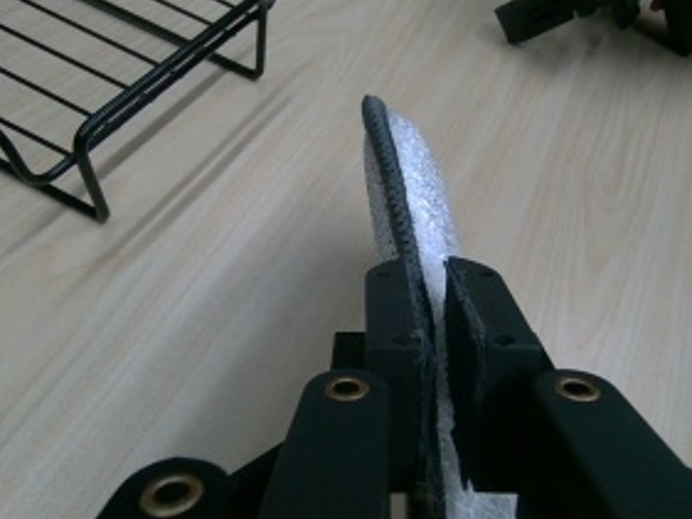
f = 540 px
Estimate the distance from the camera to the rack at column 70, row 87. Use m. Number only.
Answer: 0.243
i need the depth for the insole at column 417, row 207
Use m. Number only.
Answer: 0.130
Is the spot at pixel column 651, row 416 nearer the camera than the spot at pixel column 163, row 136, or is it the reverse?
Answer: spot at pixel column 651, row 416
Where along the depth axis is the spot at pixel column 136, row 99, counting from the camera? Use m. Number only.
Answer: 0.186
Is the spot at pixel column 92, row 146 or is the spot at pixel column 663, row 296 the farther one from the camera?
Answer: spot at pixel column 663, row 296
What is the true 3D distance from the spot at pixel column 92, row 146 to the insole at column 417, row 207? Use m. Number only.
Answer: 0.114
